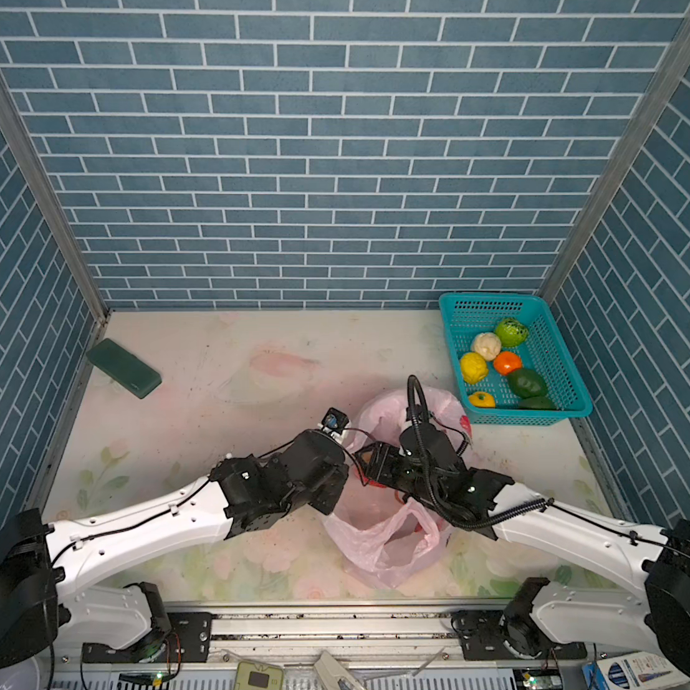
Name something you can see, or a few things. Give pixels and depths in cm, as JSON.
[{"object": "white small device", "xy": [345, 689], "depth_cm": 69.2}, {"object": "green rectangular box", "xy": [120, 366], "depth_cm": 112.1}]
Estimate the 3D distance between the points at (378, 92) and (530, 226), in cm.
49.6
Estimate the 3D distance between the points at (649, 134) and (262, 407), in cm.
95.4
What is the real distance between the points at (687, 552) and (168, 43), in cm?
102.1
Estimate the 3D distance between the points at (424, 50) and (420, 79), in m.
0.047
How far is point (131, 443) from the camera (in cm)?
99.1
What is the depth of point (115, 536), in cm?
45.3
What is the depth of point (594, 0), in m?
0.750
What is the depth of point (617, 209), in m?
0.982
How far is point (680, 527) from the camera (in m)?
0.463
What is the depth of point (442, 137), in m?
0.920
